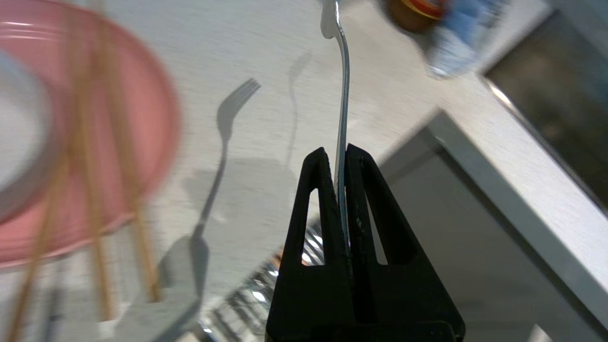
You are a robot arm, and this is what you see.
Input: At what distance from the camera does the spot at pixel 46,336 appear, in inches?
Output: 8.7 in
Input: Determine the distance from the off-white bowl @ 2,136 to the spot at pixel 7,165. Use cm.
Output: 2.2 cm
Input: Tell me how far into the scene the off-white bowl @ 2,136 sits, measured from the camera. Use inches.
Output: 9.8 in
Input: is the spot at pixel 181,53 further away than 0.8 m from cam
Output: no
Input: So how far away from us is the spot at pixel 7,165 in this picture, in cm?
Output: 24.3 cm
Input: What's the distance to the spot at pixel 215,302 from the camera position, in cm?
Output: 25.6 cm
